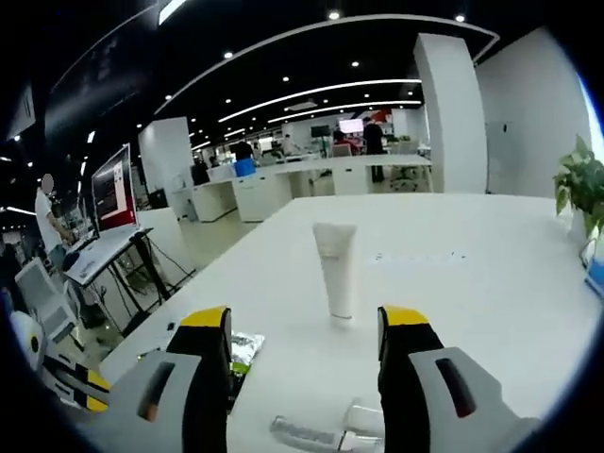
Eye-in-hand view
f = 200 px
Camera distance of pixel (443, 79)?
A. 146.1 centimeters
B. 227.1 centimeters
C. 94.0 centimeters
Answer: A
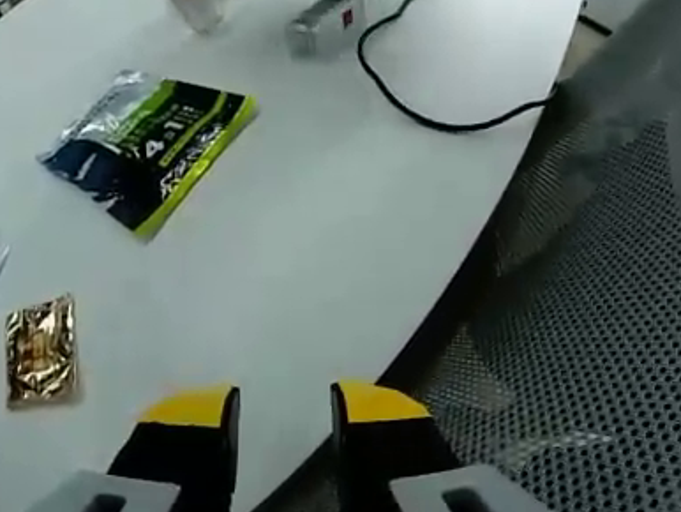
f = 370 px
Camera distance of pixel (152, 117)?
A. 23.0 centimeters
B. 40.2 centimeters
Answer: A
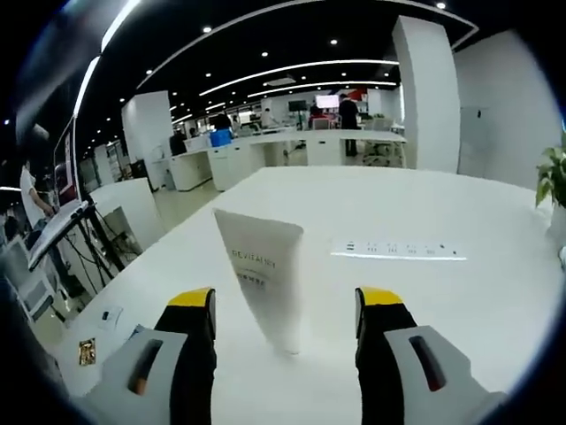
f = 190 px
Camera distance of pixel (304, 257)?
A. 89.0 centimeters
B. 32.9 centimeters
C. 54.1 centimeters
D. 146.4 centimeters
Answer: B
